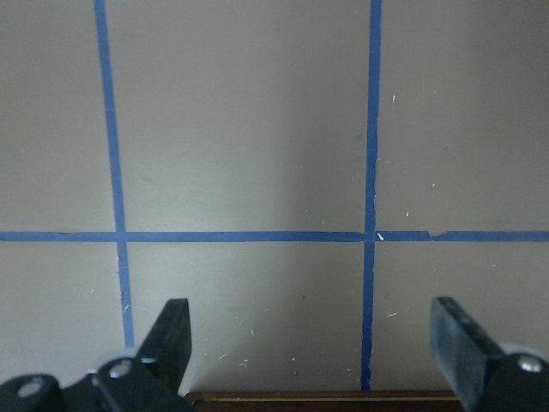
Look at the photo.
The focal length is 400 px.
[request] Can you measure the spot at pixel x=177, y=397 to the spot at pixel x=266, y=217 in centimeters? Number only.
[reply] 29.9
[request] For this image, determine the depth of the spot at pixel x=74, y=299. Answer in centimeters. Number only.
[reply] 40.5
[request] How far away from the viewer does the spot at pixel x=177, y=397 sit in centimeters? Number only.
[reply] 8.1
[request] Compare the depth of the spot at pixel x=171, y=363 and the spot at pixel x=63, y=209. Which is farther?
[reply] spot at pixel x=63, y=209
